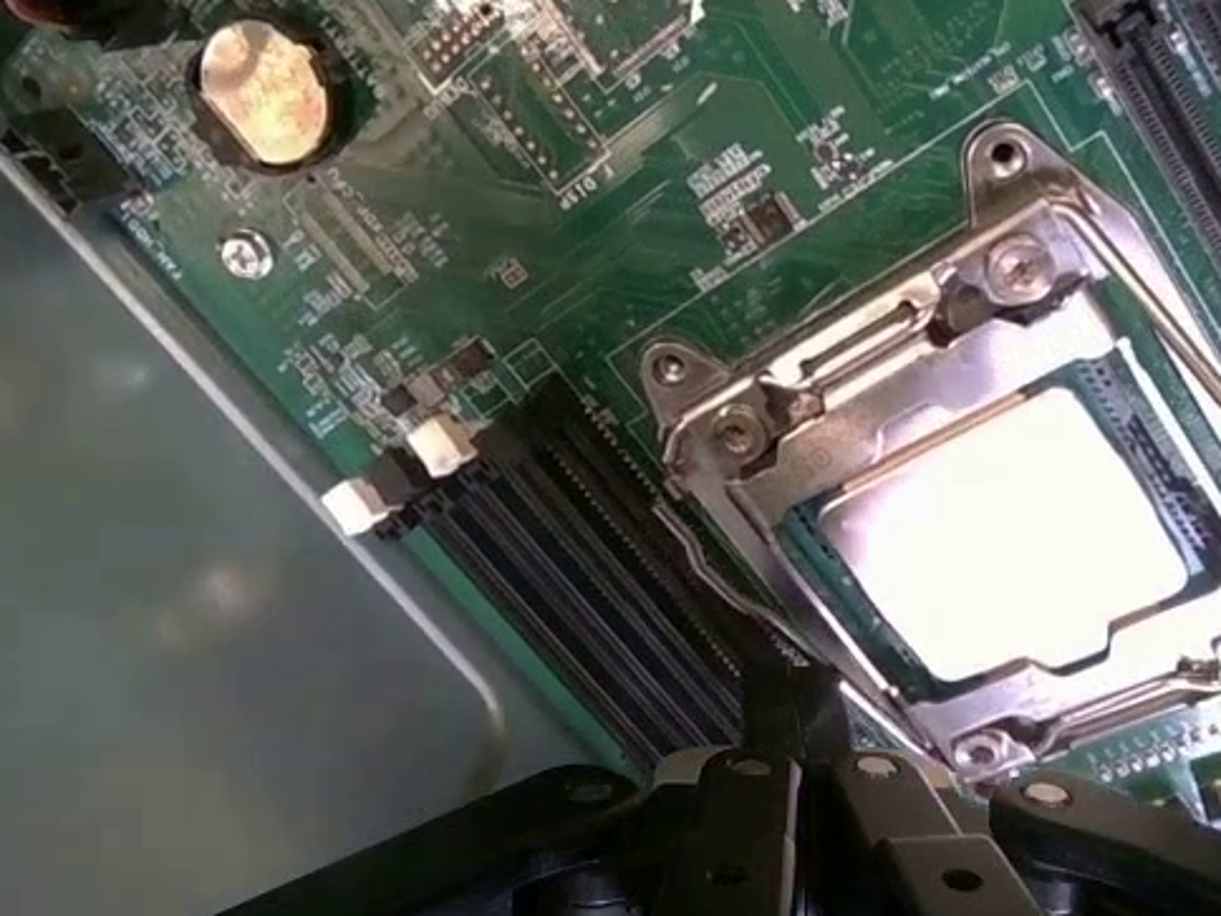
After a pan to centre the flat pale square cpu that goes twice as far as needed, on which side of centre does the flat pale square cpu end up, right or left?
left
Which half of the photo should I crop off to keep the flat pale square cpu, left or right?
left
